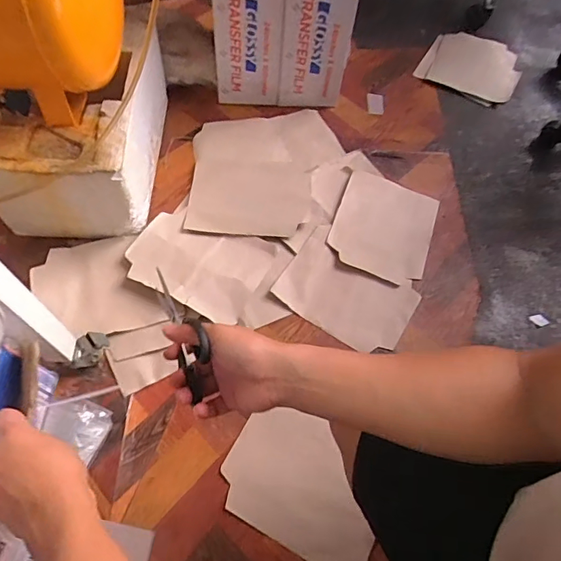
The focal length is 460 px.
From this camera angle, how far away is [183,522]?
2.350ft

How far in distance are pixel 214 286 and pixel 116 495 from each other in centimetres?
39.8

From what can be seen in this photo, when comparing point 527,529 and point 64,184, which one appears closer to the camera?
point 527,529

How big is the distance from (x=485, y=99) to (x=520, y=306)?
0.644 m

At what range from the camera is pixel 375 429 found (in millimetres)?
409

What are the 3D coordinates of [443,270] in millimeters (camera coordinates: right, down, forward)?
(352, -22, 984)

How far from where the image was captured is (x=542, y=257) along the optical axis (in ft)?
3.350

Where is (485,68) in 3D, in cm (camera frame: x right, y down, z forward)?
(58.5, -60.6, 130.4)

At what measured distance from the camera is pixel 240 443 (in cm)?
78.9

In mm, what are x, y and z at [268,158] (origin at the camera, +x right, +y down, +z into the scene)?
(-29, -291, 1088)

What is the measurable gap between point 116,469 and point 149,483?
0.061 m

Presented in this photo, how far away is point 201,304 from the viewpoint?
881mm

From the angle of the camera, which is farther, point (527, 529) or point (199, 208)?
point (199, 208)

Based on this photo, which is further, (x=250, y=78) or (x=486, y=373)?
(x=250, y=78)

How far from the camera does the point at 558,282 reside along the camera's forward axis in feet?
3.264

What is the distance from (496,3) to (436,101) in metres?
0.403

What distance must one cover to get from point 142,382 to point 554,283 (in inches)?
34.68

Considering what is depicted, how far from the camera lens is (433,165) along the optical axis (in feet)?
3.766

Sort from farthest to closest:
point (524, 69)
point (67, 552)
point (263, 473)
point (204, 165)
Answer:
1. point (524, 69)
2. point (204, 165)
3. point (263, 473)
4. point (67, 552)

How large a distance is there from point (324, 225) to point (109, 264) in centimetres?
46.3

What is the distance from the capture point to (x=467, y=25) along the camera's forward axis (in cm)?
134.3

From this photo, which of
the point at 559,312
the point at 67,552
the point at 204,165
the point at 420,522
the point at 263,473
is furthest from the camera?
the point at 204,165

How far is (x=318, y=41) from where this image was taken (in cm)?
104.4
